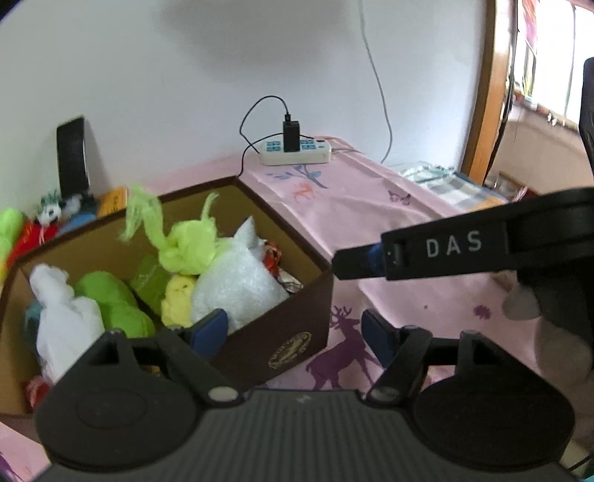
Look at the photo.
Question: I need the actual distance from the point at (180, 42) to the point at (305, 164), not the on-screen one.
Answer: 0.405 m

Question: Relative to the camera, is the point at (273, 108) nearer than the point at (180, 42)?
Answer: no

Question: What depth does the camera see the point at (161, 292) at?
Answer: 0.271 m

Question: How distant is the point at (273, 108) from the point at (161, 292)?
Answer: 0.538 m

Question: In this image, which is closer: the point at (296, 357) or the point at (305, 164)?
Answer: the point at (296, 357)

Question: I'd like the distance from the camera to the point at (537, 187).
Answer: 1.833 m

